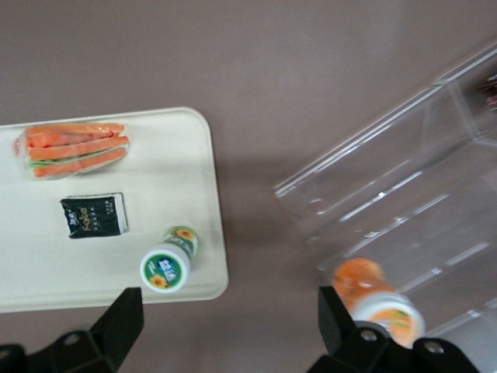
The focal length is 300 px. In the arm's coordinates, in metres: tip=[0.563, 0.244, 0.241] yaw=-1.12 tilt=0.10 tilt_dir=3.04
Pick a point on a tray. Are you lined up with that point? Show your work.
Tray: pixel (155, 171)
Going straight down, the gripper lands at: (255, 187)
Offset right in the picture ≈ -0.132 m
Offset up in the picture ≈ 0.024 m
Picture right, in the arm's axes = (cos(yaw), sin(yaw)) = (cos(-1.12), sin(-1.12)) = (0.436, -0.900)
Picture up, in the arm's axes = (-sin(yaw), cos(yaw)) = (0.900, 0.436)
Move = offset right × picture right + offset up × picture up = -0.132 × (0.436, -0.900) + 0.024 × (0.900, 0.436) = (-0.036, 0.129) m
New position = tip + move = (0.563, 0.244) + (-0.036, 0.129) = (0.527, 0.373) m
Distance to move = √((-0.036)² + 0.129²) = 0.134 m
Lined up (within 0.02 m)? 0.134 ≥ 0.02, so no
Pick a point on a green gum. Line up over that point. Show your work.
Green gum: pixel (167, 264)
Going straight down, the gripper lands at: (255, 187)
Offset right in the picture ≈ -0.096 m
Offset up in the picture ≈ -0.070 m
Picture right, in the arm's axes = (cos(yaw), sin(yaw)) = (cos(-1.12), sin(-1.12)) = (0.436, -0.900)
Picture up, in the arm's axes = (-sin(yaw), cos(yaw)) = (0.900, 0.436)
Move = offset right × picture right + offset up × picture up = -0.096 × (0.436, -0.900) + (-0.070) × (0.900, 0.436) = (-0.105, 0.056) m
New position = tip + move = (0.563, 0.244) + (-0.105, 0.056) = (0.458, 0.300) m
Distance to move = √((-0.105)² + 0.056²) = 0.119 m
Lined up already (within 0.02 m)? 0.119 ≥ 0.02, so no
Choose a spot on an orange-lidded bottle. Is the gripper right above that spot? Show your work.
Orange-lidded bottle: pixel (380, 304)
Going straight down, the gripper lands at: (255, 187)
Offset right in the picture ≈ 0.109 m
Offset up in the picture ≈ -0.062 m
Picture right, in the arm's axes = (cos(yaw), sin(yaw)) = (cos(-1.12), sin(-1.12)) = (0.436, -0.900)
Picture up, in the arm's axes = (-sin(yaw), cos(yaw)) = (0.900, 0.436)
Move = offset right × picture right + offset up × picture up = 0.109 × (0.436, -0.900) + (-0.062) × (0.900, 0.436) = (-0.008, -0.125) m
New position = tip + move = (0.563, 0.244) + (-0.008, -0.125) = (0.555, 0.119) m
Distance to move = √((-0.008)² + (-0.125)²) = 0.125 m
Lined up (within 0.02 m)? 0.125 ≥ 0.02, so no
